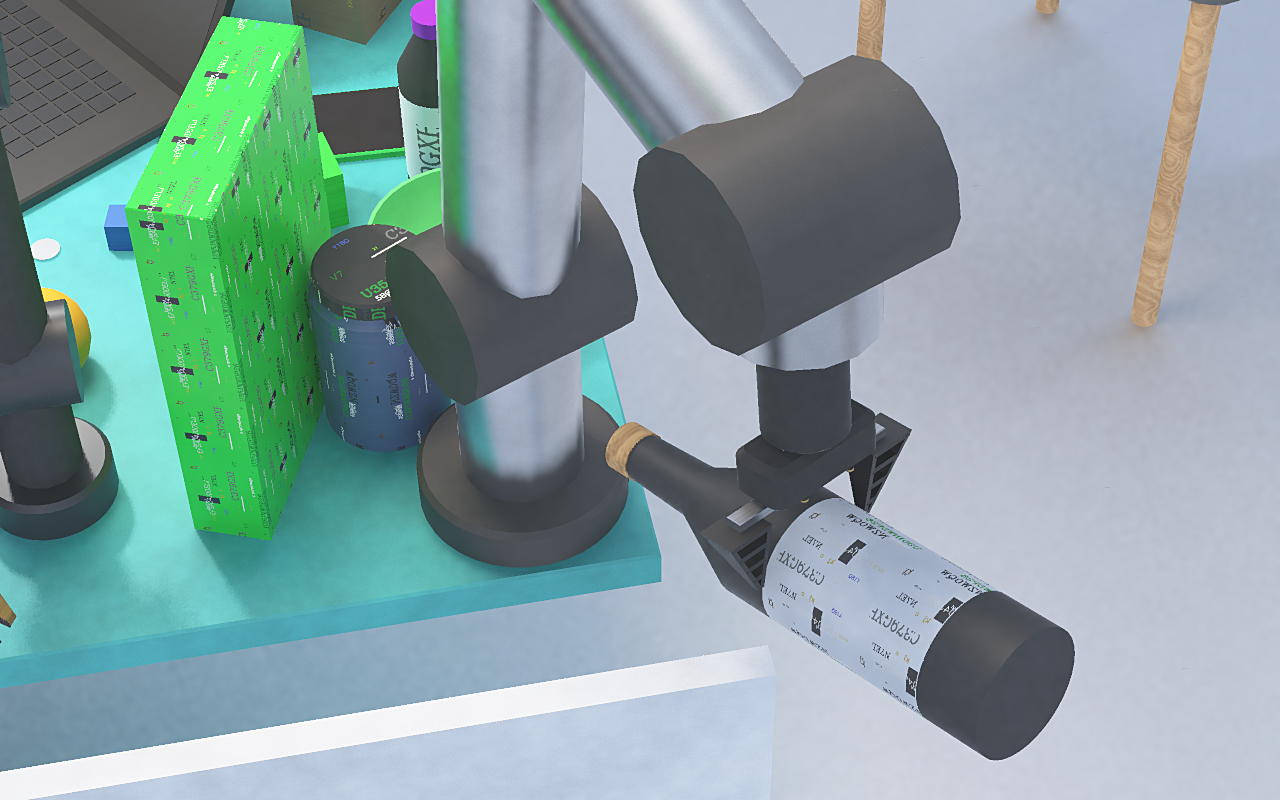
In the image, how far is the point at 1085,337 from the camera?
264.8 cm

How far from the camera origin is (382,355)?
5.342 ft

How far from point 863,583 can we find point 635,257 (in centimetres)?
149.0

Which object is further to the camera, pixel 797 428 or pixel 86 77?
pixel 86 77

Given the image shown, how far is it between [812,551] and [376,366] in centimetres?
44.1

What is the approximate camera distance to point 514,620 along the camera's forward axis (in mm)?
2396

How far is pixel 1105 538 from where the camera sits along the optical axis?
2459 mm

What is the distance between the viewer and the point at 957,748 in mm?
2290

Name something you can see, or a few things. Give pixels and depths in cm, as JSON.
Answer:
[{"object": "jar", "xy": [367, 345], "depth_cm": 162.1}, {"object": "bottle", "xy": [877, 603], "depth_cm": 126.6}]

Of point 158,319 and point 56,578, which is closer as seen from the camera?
point 158,319

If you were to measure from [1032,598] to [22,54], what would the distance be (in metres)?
1.081

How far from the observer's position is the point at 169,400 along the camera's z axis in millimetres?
1566

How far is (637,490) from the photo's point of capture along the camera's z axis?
1.679 metres

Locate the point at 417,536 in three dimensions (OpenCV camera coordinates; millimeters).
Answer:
(-148, 91, 1654)

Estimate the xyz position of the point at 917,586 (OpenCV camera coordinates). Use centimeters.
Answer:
(14.1, 9.5, 126.2)

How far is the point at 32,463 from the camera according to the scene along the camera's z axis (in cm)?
162.1

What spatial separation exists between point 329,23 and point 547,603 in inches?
26.22

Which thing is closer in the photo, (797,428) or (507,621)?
(797,428)
